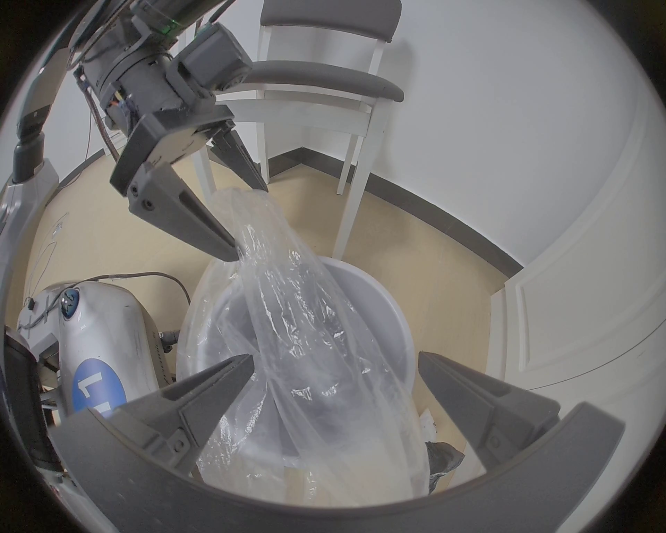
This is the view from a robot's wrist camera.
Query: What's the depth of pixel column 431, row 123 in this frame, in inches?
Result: 18.4
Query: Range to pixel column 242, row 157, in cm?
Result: 14.7
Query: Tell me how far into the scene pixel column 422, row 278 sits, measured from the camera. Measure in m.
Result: 0.554
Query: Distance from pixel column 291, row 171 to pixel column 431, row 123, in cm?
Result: 64.0
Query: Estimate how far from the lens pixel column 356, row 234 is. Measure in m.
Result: 0.616
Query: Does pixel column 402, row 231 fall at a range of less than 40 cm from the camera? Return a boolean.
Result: false
